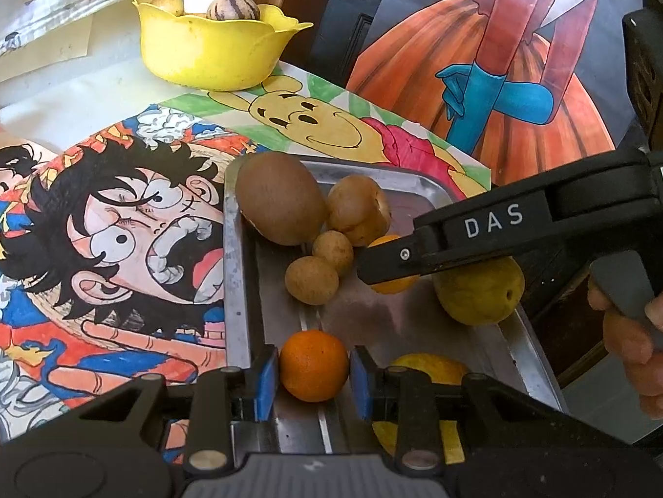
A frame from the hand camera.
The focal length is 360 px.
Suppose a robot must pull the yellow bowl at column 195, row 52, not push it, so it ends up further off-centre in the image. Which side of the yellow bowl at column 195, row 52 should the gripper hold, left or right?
Left.

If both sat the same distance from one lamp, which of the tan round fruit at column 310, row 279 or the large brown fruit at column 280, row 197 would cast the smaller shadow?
The tan round fruit.

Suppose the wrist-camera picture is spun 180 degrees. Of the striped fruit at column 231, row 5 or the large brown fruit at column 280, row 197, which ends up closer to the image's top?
The large brown fruit.

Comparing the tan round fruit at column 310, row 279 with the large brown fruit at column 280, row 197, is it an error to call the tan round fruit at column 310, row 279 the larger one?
Yes.

